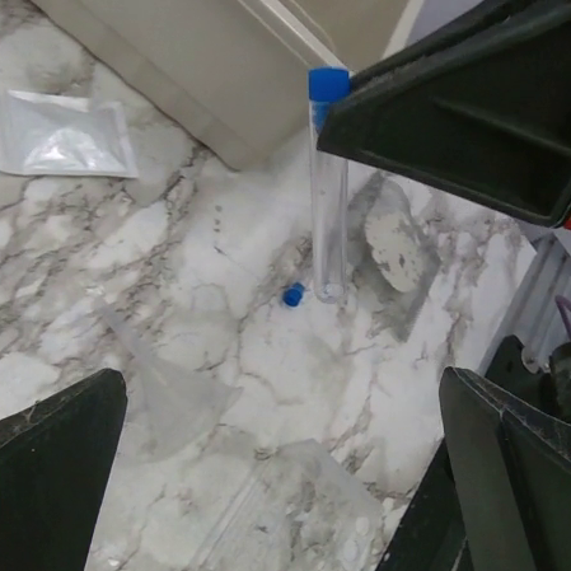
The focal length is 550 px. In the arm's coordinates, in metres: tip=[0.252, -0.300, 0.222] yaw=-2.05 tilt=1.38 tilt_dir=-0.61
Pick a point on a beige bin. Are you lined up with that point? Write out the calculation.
Beige bin: at (214, 56)
Going straight down, the gripper lands at: (78, 485)
Gap right in the picture ≈ 0.012 m
Gap up in the picture ≈ 0.252 m
Picture right, in the arm's axes = (cos(yaw), sin(yaw)) = (cos(-2.05), sin(-2.05)) = (-0.461, -0.887)
Picture up, in the arm's axes = (-sin(yaw), cos(yaw)) = (0.887, -0.461)
Move = gap right · picture right + gap up · picture up = 0.012 · (-0.461, -0.887) + 0.252 · (0.887, -0.461) = (0.218, -0.127) m
Target = tip + move = (0.252, -0.300) + (0.218, -0.127) = (0.470, -0.427) m
Distance to move = √(0.218² + (-0.127)²) = 0.252 m
Lined up (within 0.02 m)? 0.252 ≥ 0.02, so no
